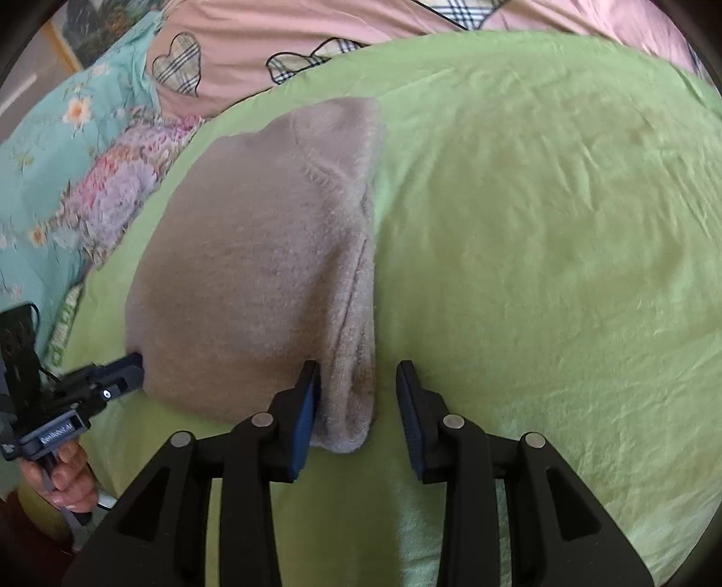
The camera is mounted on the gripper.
1. what is distance of pixel (x=217, y=127) to the camera
Roughly is fine. Spell it out.
Forty-four centimetres.
2. Is the camera closer to pixel (x=488, y=315) than to pixel (x=240, y=162)?
Yes.
3. What distance is there between pixel (x=378, y=441) and pixel (x=267, y=181)? Roughly is fine. Spell it out.
Sixteen centimetres.
4. farther from camera: pixel (x=378, y=441) or pixel (x=267, y=181)?
Pixel (x=267, y=181).
5. At what distance from the camera does pixel (x=480, y=297) appear? Roughly is fine. Spell it out.
Twelve centimetres.
